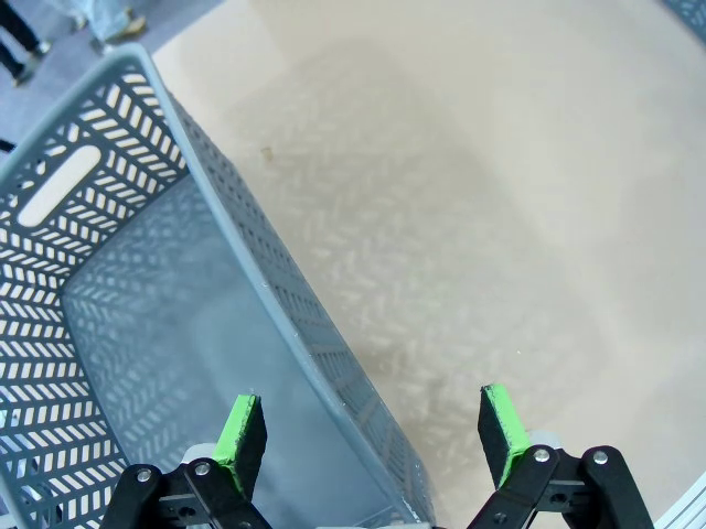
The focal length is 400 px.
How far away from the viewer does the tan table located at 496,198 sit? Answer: Approx. 9.8 inches
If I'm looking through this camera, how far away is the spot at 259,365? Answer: Approx. 10.0 inches
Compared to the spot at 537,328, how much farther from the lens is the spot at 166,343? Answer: Approx. 1.4 inches
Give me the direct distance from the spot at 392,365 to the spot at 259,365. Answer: Approx. 3.4 inches
